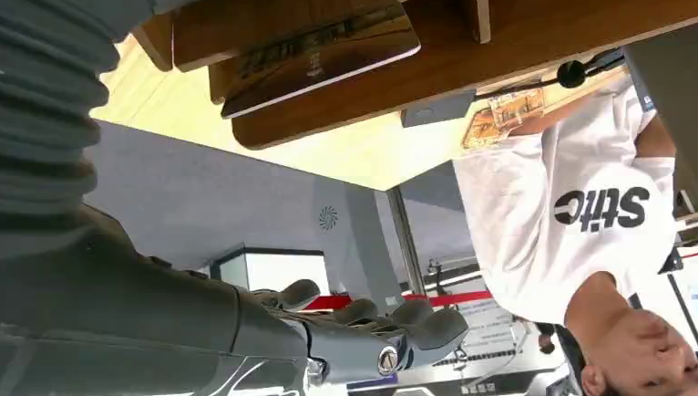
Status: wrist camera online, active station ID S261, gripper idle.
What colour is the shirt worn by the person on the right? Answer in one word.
White

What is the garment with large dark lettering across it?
A T-shirt

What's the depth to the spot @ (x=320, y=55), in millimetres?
111

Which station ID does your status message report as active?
S261

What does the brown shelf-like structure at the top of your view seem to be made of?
Wood

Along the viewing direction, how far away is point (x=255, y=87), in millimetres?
111

